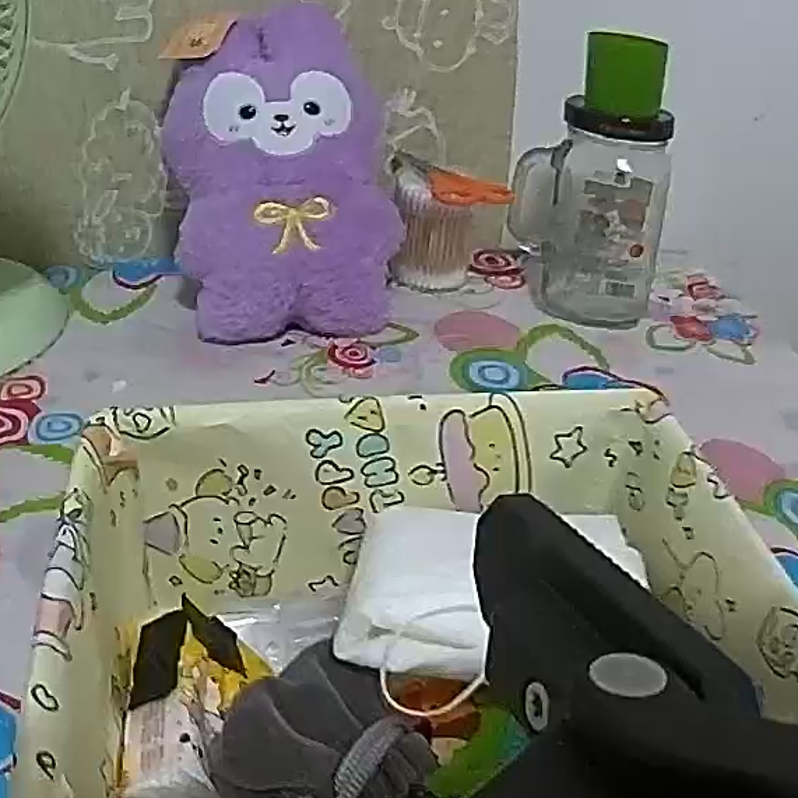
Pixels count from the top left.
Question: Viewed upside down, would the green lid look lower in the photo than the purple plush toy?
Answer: Yes

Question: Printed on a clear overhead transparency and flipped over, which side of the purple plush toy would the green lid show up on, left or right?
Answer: Left

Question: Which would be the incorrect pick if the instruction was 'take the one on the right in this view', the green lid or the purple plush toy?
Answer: The purple plush toy

